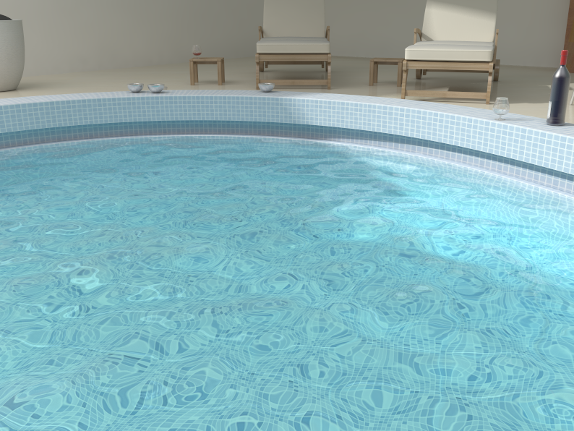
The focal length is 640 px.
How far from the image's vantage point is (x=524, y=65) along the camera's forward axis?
27.1 feet

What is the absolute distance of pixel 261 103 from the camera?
517 cm

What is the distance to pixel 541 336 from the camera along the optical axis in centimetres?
208

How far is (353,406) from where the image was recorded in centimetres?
172

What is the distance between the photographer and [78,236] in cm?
301

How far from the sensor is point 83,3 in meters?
7.80

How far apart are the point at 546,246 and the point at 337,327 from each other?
1.25 meters

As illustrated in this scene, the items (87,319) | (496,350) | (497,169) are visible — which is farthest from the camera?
(497,169)

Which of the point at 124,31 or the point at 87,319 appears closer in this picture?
the point at 87,319

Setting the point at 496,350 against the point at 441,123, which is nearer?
the point at 496,350

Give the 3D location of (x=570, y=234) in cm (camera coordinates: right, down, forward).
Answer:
(133, 9, 301)

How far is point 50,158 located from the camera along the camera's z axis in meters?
4.57

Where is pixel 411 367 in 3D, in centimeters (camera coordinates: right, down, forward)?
(37, 45, 191)

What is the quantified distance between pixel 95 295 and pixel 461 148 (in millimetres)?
2863

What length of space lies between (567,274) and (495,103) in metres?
1.73

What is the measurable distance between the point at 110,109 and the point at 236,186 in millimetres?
1851

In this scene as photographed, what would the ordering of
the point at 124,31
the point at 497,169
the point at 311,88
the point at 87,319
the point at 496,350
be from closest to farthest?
1. the point at 496,350
2. the point at 87,319
3. the point at 497,169
4. the point at 311,88
5. the point at 124,31

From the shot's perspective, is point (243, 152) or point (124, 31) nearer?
point (243, 152)

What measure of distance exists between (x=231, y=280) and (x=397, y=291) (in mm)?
645

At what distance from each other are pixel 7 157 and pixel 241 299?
9.82 ft

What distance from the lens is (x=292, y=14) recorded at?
24.3 ft

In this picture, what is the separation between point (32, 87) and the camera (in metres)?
6.40

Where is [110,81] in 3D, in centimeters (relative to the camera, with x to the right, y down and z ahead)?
(-190, -144, 693)
